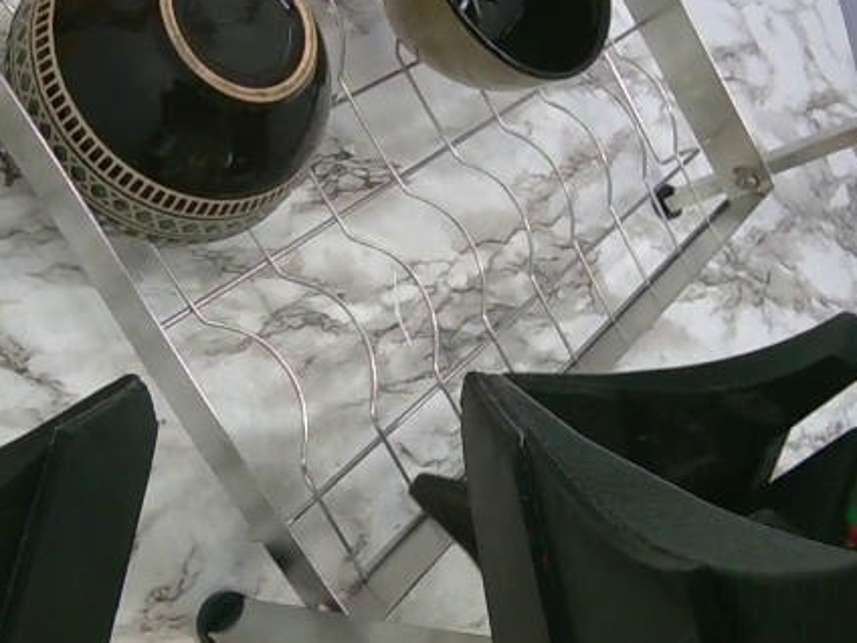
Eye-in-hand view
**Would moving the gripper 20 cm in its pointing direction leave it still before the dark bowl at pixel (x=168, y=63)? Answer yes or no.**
No.

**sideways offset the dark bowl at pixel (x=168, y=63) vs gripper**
Roughly 4.2 cm left.

